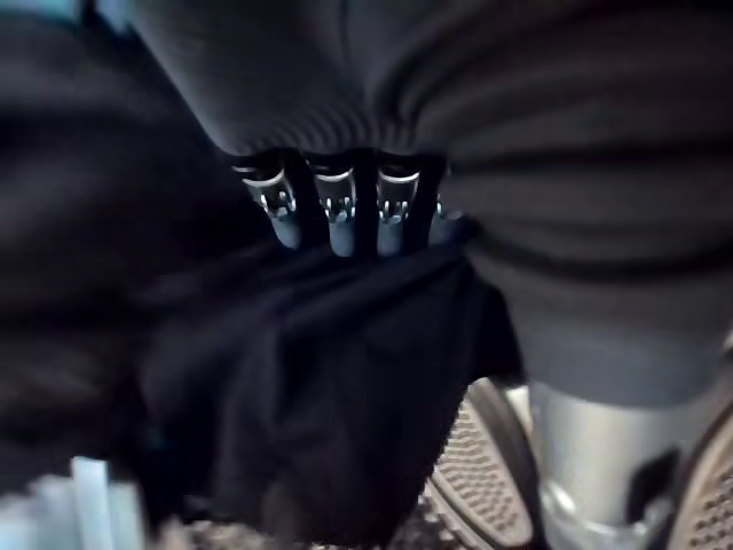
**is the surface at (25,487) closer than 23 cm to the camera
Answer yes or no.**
Yes.

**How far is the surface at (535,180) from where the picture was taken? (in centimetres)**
6.2 cm.

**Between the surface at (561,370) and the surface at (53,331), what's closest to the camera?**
The surface at (561,370).

